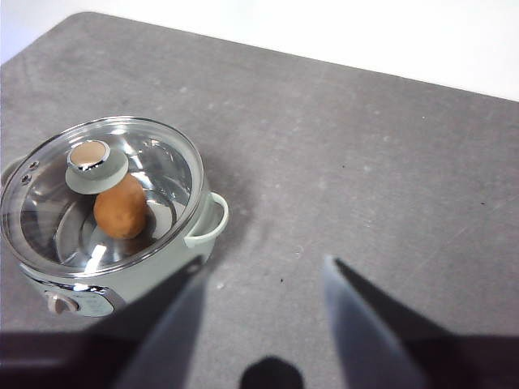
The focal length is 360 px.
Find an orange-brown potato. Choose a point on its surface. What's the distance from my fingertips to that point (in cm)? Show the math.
Where the fingertips would meet: pixel (265, 263), depth ≈ 13.4 cm
Orange-brown potato: pixel (120, 207), depth ≈ 46.4 cm
Forward = object depth − fingertip depth = 46.4 − 13.4 = 33.0 cm
Right of the fingertips ≈ -18.4 cm
Down from the fingertips ≈ -0.8 cm
Distance = √(forward² + right² + down²) = √(33.0² + (-18.4)² + (-0.8)²) = 37.8 cm
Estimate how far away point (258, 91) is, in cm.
75.9
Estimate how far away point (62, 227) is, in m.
0.504
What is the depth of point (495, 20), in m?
0.640
